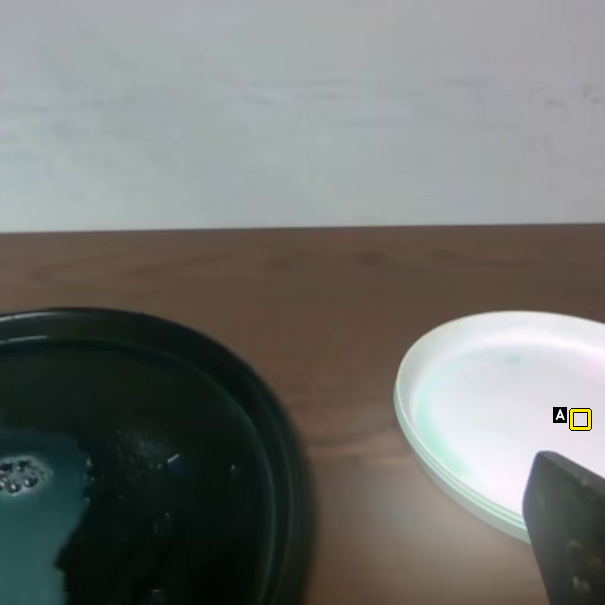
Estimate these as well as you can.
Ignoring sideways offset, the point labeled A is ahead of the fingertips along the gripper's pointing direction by 197mm.
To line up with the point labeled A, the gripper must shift right.
